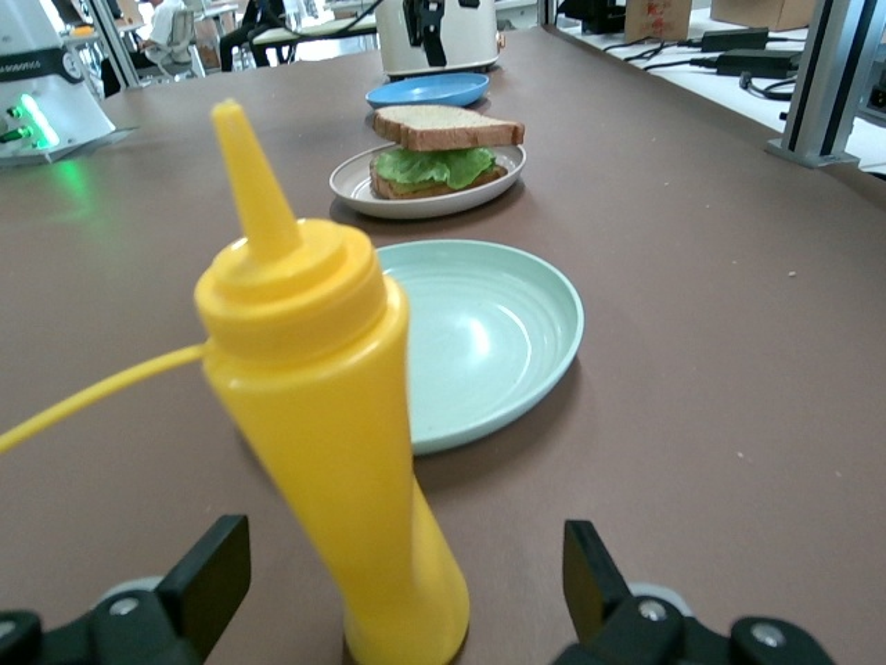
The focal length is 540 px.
### Across and up/down, how far is the lettuce leaf @ column 453, row 166 from where the TCP is pointing? No need to be exact.
right: 2 centimetres / up: 17 centimetres

### How far should the end effector advance along its axis to be level with the mint-green plate @ column 496, row 324? No need to be exact.
about 17 centimetres

### Project the fingertip-to-lettuce leaf @ column 453, row 166 vector onto the approach axis: how long is it? No need to be exact.
about 35 centimetres

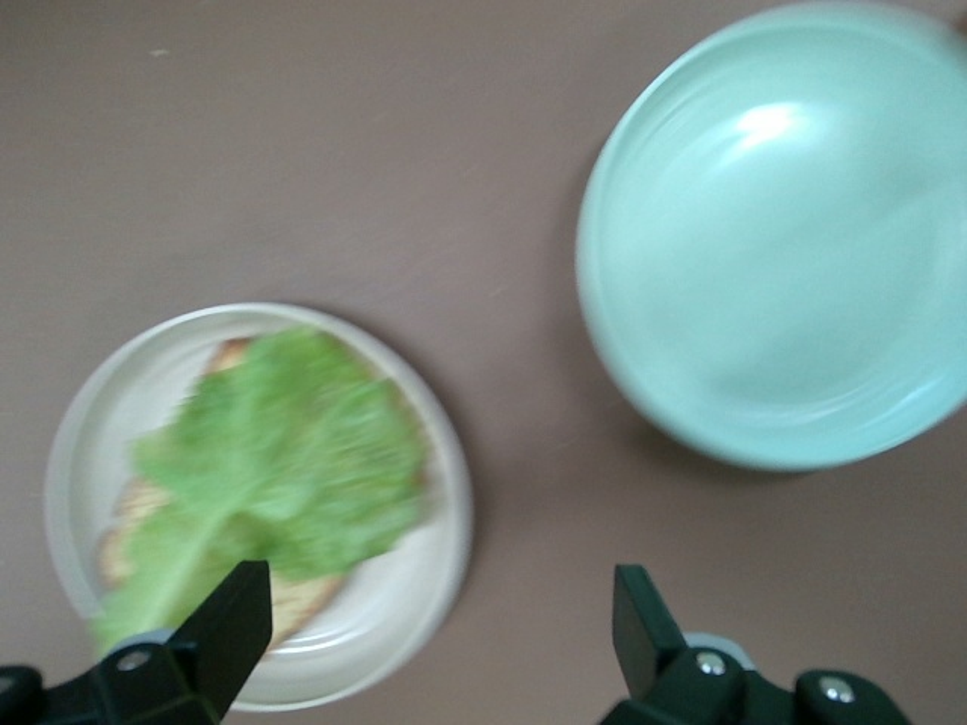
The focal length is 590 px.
### Across and up/down, how far is the lettuce leaf @ column 290, row 459 from where the TCP is pointing? No need to be exact.
left: 8 centimetres / up: 1 centimetre

### How far should the end effector advance along its axis to be level with the mint-green plate @ column 774, row 230? No need to be exact.
about 13 centimetres

### Project the fingertip-to-lettuce leaf @ column 290, row 459 vector onto the approach axis: how long is it? No need to be exact.
about 10 centimetres

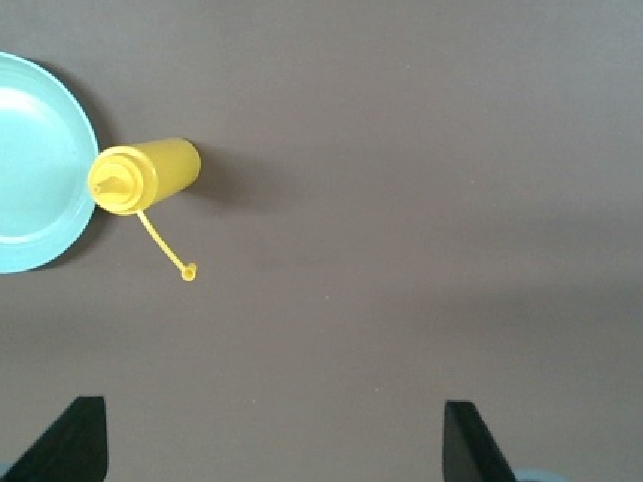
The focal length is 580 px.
### Across and up/down, how far is the yellow squeeze bottle @ column 133, row 174 from where the TCP is pointing? No need to be exact.
left: 11 centimetres / up: 5 centimetres

### How far should the end effector advance along its axis to be level with the yellow squeeze bottle @ column 133, row 174? No need to be exact.
about 23 centimetres

